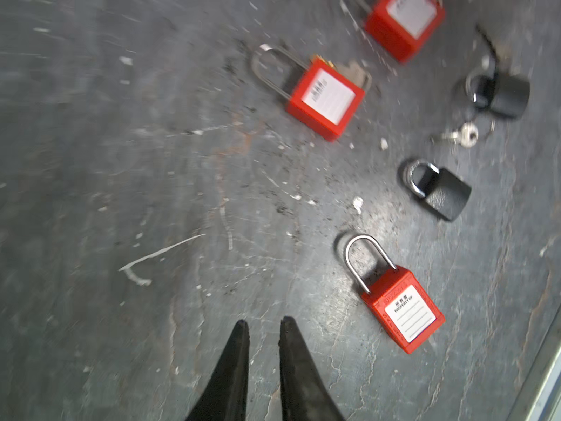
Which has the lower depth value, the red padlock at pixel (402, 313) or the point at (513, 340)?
From the camera's viewpoint, the closer of the red padlock at pixel (402, 313) and the point at (513, 340) is the red padlock at pixel (402, 313).

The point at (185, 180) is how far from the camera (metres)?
The depth of the point at (185, 180) is 0.183 m.

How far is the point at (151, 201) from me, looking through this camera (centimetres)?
Along the camera's viewing axis, the point at (151, 201) is 18.0 cm out.

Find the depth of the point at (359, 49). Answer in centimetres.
The camera sees the point at (359, 49) at a depth of 19.8 cm.

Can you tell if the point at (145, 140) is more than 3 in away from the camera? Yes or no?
yes

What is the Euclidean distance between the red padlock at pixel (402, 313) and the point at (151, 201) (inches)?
Straight-line distance, the red padlock at pixel (402, 313) to the point at (151, 201): 8.2 in.

